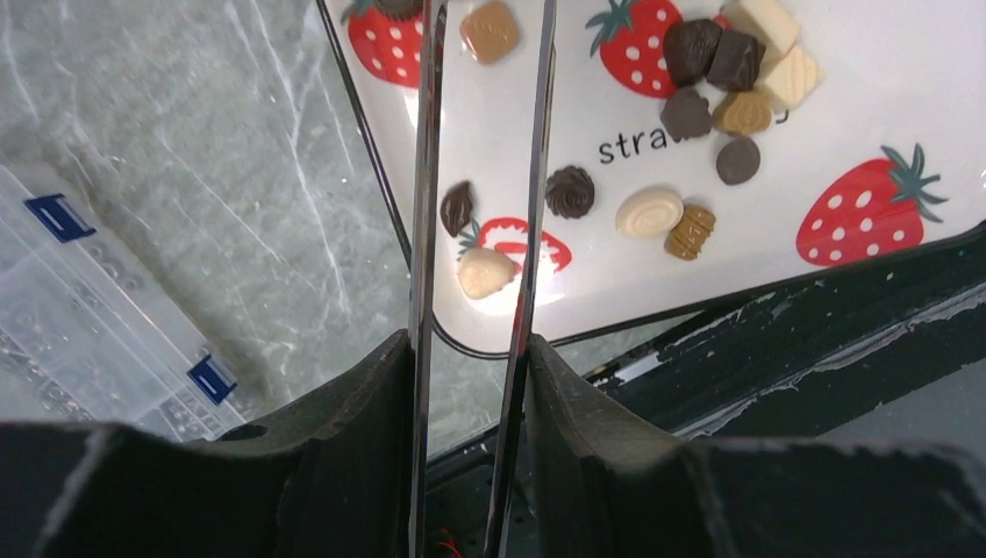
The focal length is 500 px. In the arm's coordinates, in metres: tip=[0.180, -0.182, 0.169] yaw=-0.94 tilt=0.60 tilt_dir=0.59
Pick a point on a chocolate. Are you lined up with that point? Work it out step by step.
Chocolate: at (734, 72)
Going straight down, the gripper lands at: (474, 236)
Error right in the picture ≈ 0.130 m
Error up in the picture ≈ 0.090 m
Picture right, in the arm's axes = (cos(yaw), sin(yaw)) = (cos(-0.94), sin(-0.94)) = (0.590, -0.808)
Picture up, in the arm's axes = (-sin(yaw), cos(yaw)) = (0.808, 0.590)
Move = error right * picture right + error up * picture up = 0.130 * (0.590, -0.808) + 0.090 * (0.808, 0.590) = (0.149, -0.052) m
New position = tip + move = (0.180, -0.182) + (0.149, -0.052) = (0.329, -0.234) m
Length of the move = sqrt(0.149^2 + (-0.052)^2) = 0.158 m
Lined up (within 0.02 m)? 0.158 >= 0.02, so no
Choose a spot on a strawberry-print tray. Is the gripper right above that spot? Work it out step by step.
Strawberry-print tray: at (864, 192)
Going straight down, the gripper lands at: (474, 236)
Error right in the picture ≈ 0.229 m
Error up in the picture ≈ 0.029 m
Picture right, in the arm's axes = (cos(yaw), sin(yaw)) = (cos(-0.94), sin(-0.94)) = (0.590, -0.808)
Picture up, in the arm's axes = (-sin(yaw), cos(yaw)) = (0.808, 0.590)
Move = error right * picture right + error up * picture up = 0.229 * (0.590, -0.808) + 0.029 * (0.808, 0.590) = (0.159, -0.168) m
New position = tip + move = (0.180, -0.182) + (0.159, -0.168) = (0.339, -0.350) m
Length of the move = sqrt(0.159^2 + (-0.168)^2) = 0.231 m
Lined up (within 0.02 m)? 0.231 >= 0.02, so no
